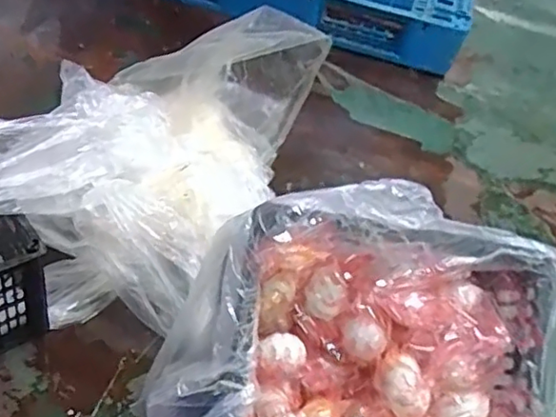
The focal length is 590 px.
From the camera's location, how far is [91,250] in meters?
1.115

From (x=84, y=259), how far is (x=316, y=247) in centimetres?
63.5

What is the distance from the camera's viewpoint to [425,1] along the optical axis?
1908 millimetres

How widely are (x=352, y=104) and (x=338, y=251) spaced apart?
3.683 ft

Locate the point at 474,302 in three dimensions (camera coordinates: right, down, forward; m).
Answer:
(0.196, 0.098, 0.671)

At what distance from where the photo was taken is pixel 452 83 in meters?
1.896

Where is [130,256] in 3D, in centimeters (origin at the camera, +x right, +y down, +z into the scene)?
(-26.3, 8.6, 103.2)

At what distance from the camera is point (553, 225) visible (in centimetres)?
155.2

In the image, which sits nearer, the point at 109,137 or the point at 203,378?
the point at 203,378

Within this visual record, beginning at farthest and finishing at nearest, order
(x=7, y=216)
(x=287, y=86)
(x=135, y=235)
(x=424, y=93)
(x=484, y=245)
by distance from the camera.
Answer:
(x=424, y=93) > (x=287, y=86) > (x=135, y=235) > (x=7, y=216) > (x=484, y=245)

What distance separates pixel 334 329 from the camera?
0.679 meters

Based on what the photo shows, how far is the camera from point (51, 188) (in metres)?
1.021

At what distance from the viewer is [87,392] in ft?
3.229

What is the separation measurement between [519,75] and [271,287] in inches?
63.56

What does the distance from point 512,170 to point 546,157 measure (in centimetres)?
12.2

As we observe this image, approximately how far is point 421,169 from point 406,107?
0.726 ft

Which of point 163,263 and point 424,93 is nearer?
point 163,263

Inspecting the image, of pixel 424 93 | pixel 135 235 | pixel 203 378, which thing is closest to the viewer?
pixel 203 378

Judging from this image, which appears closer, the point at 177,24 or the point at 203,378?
the point at 203,378

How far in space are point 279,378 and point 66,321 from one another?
1.904ft

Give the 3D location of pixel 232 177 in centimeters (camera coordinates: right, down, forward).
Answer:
(-9.1, -5.9, 115.7)

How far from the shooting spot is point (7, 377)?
0.947 metres

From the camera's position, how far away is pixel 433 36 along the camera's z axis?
6.111ft
